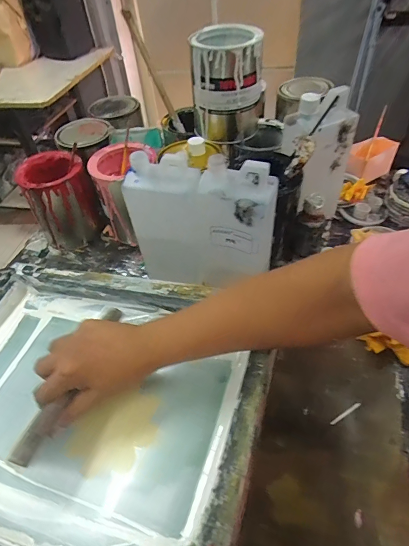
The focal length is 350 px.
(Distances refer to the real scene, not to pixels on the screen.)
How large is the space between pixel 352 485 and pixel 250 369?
238 millimetres

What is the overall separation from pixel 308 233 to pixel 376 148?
365mm

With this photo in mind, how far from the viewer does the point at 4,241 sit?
2.252 m

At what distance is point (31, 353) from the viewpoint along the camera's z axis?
0.511 metres

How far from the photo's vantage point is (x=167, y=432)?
1.316 ft

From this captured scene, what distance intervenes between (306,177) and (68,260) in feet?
1.461

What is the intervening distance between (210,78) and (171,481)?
0.515m

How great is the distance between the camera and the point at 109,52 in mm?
1781

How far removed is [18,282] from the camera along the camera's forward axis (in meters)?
0.579

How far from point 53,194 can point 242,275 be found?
33.2cm

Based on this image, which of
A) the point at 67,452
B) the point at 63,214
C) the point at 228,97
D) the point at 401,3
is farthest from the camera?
the point at 401,3

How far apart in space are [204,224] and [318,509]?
1.364 ft

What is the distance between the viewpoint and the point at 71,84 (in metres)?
1.447

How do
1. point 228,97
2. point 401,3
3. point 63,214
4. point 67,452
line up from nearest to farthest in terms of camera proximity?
1. point 67,452
2. point 228,97
3. point 63,214
4. point 401,3

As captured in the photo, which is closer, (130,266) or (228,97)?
(228,97)

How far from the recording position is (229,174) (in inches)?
17.06

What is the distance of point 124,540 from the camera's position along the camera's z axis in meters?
0.336

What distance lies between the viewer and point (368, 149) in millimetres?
781

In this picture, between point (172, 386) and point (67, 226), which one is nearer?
point (172, 386)

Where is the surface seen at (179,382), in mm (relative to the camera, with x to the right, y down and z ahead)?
(-32, 137, 445)

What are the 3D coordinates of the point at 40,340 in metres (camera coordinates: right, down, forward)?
(-0.244, 0.100, 0.526)

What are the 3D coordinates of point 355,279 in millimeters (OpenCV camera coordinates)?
(129, 5, 303)

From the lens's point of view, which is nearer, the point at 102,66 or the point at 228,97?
the point at 228,97
